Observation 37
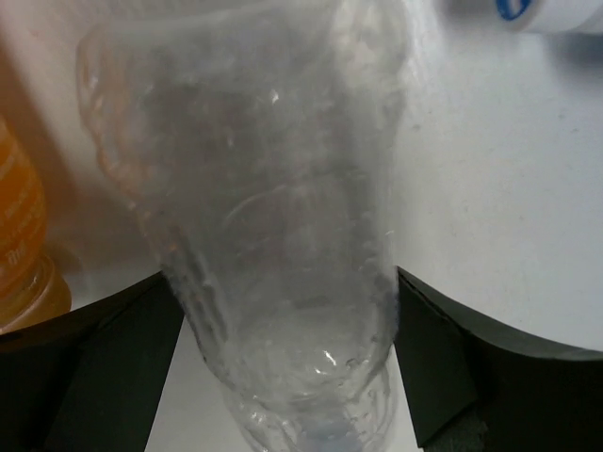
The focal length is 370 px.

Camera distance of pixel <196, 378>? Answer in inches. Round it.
Roughly 7 inches from the viewpoint.
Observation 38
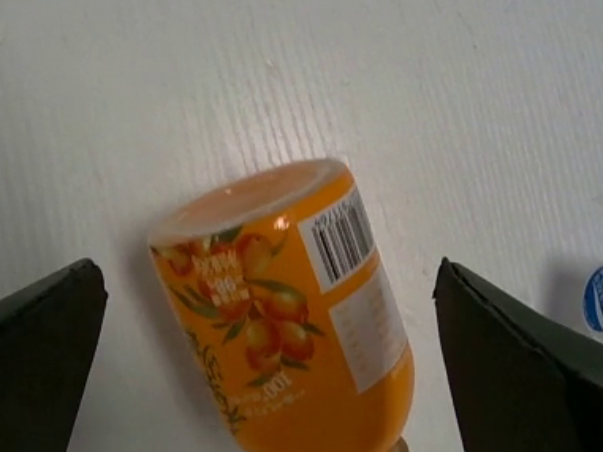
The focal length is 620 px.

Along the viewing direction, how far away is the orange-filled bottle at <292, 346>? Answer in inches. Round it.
6 inches or so.
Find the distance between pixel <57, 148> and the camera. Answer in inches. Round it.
About 8 inches.
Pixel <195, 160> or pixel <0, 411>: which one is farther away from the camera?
I'd go with pixel <195, 160>.
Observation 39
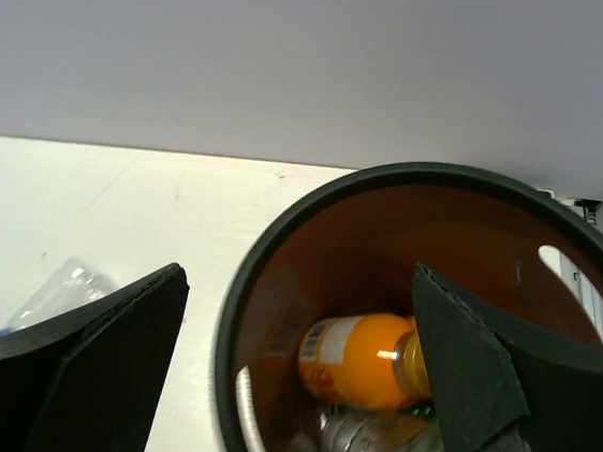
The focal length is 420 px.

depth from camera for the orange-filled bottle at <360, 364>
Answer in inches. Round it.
About 10 inches from the camera.
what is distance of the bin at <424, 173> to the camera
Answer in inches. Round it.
It's roughly 8 inches from the lens.
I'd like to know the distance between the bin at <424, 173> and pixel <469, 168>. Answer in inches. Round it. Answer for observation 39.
Around 1 inch, point to point.
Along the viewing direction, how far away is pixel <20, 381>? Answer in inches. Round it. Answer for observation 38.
4 inches, roughly.
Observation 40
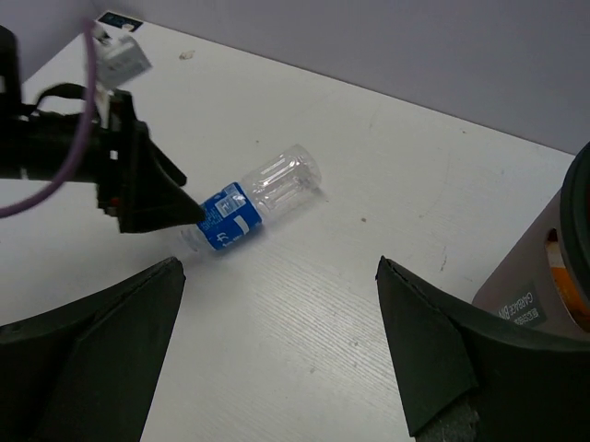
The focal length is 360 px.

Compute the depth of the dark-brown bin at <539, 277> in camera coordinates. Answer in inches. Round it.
That's 9 inches.
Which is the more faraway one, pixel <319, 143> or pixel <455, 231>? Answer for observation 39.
I think pixel <319, 143>.
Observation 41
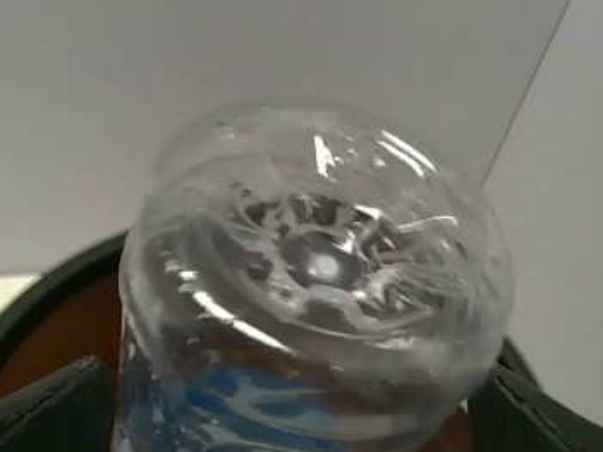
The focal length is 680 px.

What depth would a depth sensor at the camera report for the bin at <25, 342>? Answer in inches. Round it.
I'd estimate 8 inches.
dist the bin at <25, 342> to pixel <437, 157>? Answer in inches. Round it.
About 14 inches.
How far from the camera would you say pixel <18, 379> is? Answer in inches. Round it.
Maybe 8 inches.
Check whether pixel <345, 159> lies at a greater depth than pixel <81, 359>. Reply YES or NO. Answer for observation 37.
YES.
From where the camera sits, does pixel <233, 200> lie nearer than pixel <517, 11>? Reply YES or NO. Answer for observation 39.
NO.
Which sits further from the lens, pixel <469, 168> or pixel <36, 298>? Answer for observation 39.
Pixel <36, 298> sits farther back.
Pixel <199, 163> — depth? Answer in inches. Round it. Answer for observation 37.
Estimated at 5 inches.
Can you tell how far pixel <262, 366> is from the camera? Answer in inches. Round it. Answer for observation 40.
Somewhere near 16 inches.
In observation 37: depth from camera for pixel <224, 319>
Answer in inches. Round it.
Its depth is about 6 inches.
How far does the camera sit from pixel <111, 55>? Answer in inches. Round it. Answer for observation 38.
The depth is 9 inches.
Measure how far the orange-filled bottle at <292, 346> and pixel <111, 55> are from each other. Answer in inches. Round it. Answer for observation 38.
~5 inches
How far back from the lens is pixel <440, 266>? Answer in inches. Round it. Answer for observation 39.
The depth is 10 inches.
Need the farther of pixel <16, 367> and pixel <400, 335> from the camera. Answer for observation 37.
Pixel <400, 335> sits farther back.
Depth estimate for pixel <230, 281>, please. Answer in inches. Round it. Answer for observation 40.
Maybe 18 inches.
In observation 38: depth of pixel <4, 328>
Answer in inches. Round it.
It's roughly 4 inches from the lens.
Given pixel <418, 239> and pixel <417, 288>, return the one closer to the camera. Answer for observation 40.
Pixel <417, 288>.
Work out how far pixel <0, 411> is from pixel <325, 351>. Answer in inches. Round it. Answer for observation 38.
Roughly 3 inches.
